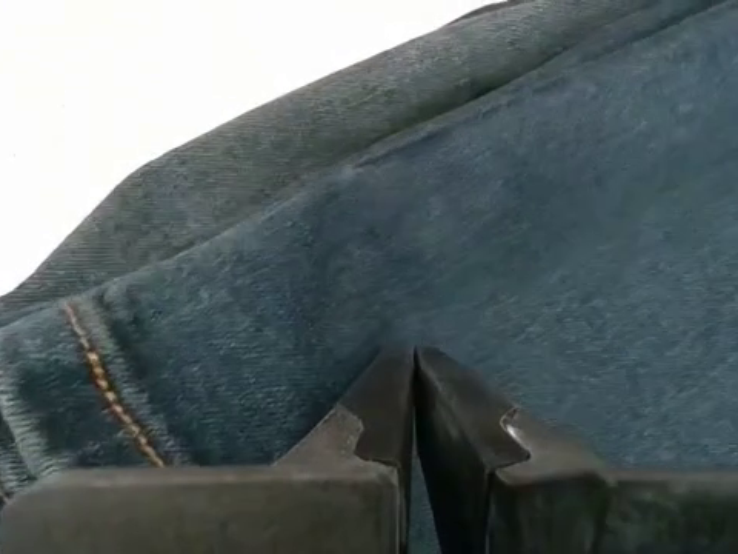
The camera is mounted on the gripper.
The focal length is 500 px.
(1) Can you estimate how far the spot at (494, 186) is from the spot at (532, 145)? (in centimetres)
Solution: ~1.5 centimetres
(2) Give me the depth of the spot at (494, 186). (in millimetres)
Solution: ~129 millimetres
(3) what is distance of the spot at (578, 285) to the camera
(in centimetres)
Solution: ~13.3 centimetres
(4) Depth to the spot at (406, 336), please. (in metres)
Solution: ~0.123 metres
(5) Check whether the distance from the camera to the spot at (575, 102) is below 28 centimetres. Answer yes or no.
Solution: Yes
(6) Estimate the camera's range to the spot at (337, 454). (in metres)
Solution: ~0.061 metres
